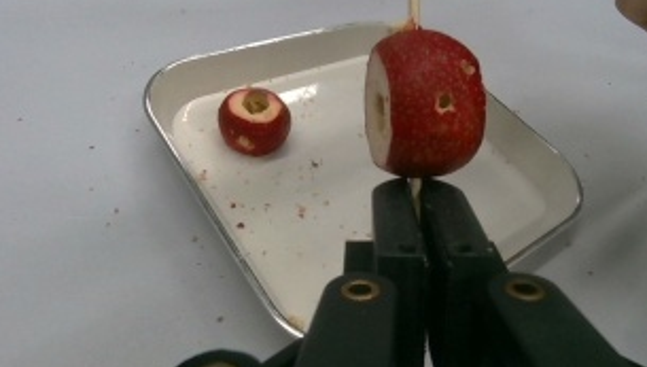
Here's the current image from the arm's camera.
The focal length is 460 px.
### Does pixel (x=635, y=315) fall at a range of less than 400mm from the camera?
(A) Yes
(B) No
A

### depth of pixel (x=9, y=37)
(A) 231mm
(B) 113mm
A

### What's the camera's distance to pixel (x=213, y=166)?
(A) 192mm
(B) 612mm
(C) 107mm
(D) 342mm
A

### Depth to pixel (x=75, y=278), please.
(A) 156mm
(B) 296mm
A

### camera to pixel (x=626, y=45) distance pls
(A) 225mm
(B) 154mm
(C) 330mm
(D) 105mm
C

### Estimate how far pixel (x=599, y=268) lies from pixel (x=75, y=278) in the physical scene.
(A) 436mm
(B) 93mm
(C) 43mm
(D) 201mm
D

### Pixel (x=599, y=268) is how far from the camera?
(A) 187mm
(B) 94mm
A

